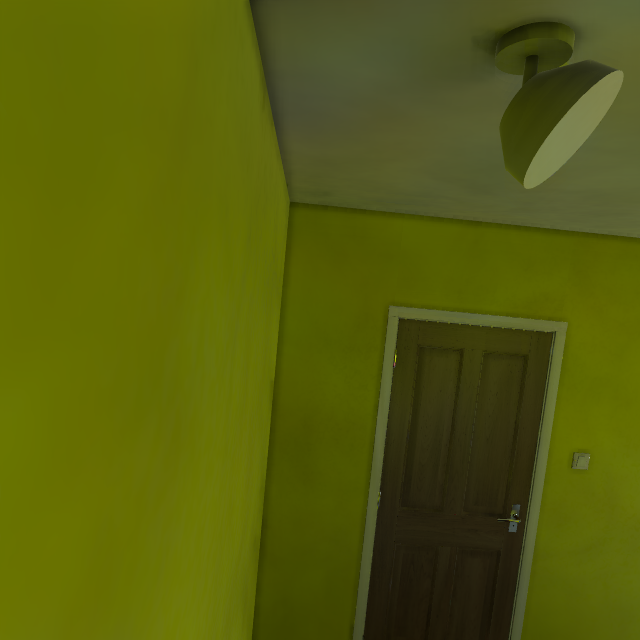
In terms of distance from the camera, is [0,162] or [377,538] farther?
[377,538]

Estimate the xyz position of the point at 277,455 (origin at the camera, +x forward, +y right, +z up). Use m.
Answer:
(2.155, -0.215, -0.684)

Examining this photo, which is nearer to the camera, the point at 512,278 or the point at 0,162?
the point at 0,162

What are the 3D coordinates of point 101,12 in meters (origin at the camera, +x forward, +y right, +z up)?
(0.205, -0.105, 0.148)

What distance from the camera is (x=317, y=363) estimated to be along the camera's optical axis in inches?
83.35

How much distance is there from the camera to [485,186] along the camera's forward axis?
4.639ft

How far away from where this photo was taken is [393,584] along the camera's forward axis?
88.80 inches

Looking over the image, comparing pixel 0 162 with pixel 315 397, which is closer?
pixel 0 162

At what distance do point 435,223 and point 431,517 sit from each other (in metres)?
1.502

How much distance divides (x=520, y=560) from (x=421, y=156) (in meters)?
2.178

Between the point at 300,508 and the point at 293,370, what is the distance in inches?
28.31

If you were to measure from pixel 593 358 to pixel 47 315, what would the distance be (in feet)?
8.180

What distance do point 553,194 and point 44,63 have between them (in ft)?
5.192

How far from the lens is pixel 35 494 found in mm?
187

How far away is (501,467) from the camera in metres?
2.207

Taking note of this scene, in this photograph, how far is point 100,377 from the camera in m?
0.239

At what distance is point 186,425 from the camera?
443 mm

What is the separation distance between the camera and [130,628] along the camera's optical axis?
1.074 feet

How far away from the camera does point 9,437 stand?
0.166 metres

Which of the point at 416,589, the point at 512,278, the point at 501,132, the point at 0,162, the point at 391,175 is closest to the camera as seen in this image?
the point at 0,162

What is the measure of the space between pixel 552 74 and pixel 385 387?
171.2cm

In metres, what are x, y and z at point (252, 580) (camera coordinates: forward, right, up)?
(1.843, -0.292, -1.126)

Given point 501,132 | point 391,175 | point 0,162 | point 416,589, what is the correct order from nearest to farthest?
point 0,162 → point 501,132 → point 391,175 → point 416,589
